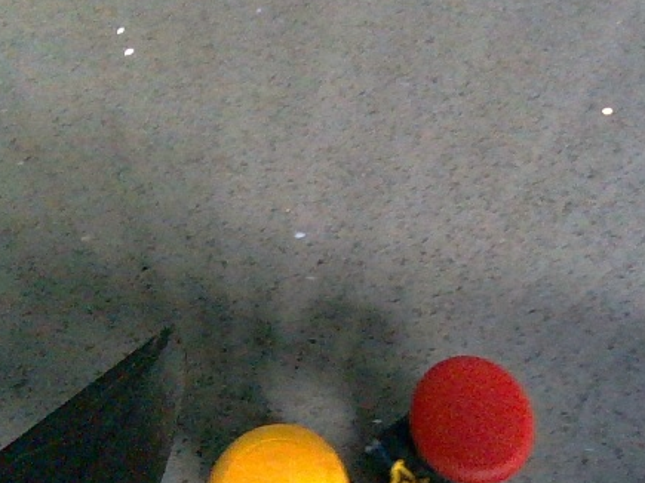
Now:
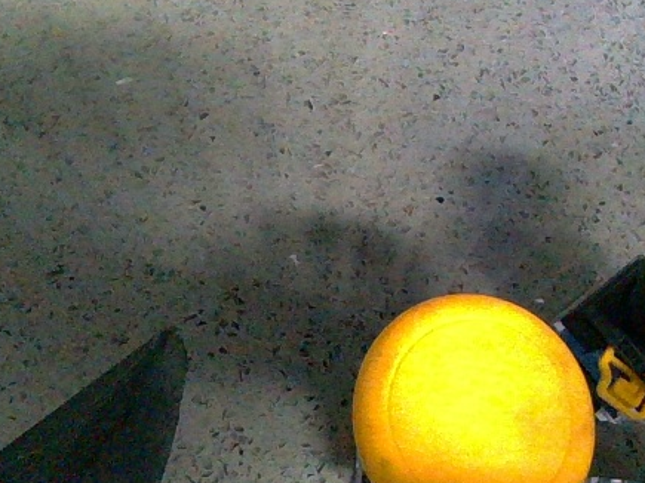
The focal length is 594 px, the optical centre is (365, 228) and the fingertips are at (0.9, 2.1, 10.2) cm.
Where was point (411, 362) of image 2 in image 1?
[241, 465]
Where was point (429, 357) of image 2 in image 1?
[252, 464]
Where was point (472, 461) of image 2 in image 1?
out of view
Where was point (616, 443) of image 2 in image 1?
out of view
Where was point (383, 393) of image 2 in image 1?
out of view
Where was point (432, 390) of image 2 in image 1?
out of view
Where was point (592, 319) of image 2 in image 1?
[391, 439]
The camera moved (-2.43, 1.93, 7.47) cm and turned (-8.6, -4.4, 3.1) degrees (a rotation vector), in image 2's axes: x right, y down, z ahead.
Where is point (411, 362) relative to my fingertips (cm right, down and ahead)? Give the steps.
Match in image 1: (241, 465)
Lens distortion: small
Corrected for the turn = (241, 465) rotated by (8.6, 4.4, -3.1) degrees = (302, 369)
Disparity in x = 302 - 411 = -109 px
Pixels from centre = 302 - 365 = -63 px
Depth = (focal length * move right - pixels from centre * move ahead) / disparity = (594 * (-2.43) - (-63) * 7.47) / (-109) = (-1443.42 - (-470.61)) / (-109) = -972.81 / (-109) = 8.9 cm
Right of the camera = (x - centre x) * depth / focal length = (411 - 365) * 8.9 / 594 = 0.7 cm
Down from the camera = (y - centre y) * depth / focal length = (362 - 228) * 8.9 / 594 = 2.0 cm
From the fingertips = (right, down, depth) - fingertips = (0.7, 2.0, 8.9) - (0.9, 2.1, 10.2) = (-0.2, -0.1, -1.3) cm
Is that point where the fingertips would close? yes
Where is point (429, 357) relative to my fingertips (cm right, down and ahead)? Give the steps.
Match in image 1: (252, 464)
Lens distortion: small
Corrected for the turn = (252, 464) rotated by (8.6, 4.4, -3.1) degrees = (313, 368)
Disparity in x = 313 - 429 = -116 px
Pixels from centre = 313 - 365 = -52 px
Depth = (focal length * move right - pixels from centre * move ahead) / disparity = (594 * (-2.43) - (-52) * 7.47) / (-116) = (-1443.42 - (-388.44)) / (-116) = -1054.98 / (-116) = 9.1 cm
Right of the camera = (x - centre x) * depth / focal length = (429 - 365) * 9.1 / 594 = 1.0 cm
Down from the camera = (y - centre y) * depth / focal length = (357 - 228) * 9.1 / 594 = 2.0 cm
From the fingertips = (right, down, depth) - fingertips = (1.0, 2.0, 9.1) - (0.9, 2.1, 10.2) = (0.1, -0.1, -1.1) cm
Is that point where the fingertips would close? yes
